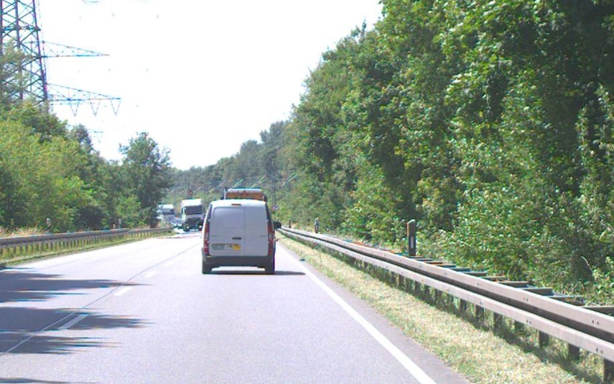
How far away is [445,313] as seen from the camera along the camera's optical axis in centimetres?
3041

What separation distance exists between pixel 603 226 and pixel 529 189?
855 centimetres

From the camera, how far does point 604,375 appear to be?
18194 millimetres

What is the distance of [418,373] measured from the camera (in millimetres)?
20983

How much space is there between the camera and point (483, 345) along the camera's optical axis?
23714mm

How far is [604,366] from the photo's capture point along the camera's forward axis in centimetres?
1885

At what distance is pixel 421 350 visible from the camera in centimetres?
2429

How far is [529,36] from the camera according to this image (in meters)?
35.1

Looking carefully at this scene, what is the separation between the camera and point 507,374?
1967 centimetres

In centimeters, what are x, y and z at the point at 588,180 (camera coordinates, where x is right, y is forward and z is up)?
(484, 3983, 19)

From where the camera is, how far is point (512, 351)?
2279 cm

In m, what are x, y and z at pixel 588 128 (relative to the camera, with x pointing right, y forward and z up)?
(4.98, 40.81, 1.11)

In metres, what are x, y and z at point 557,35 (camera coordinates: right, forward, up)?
(3.81, 35.25, 2.36)
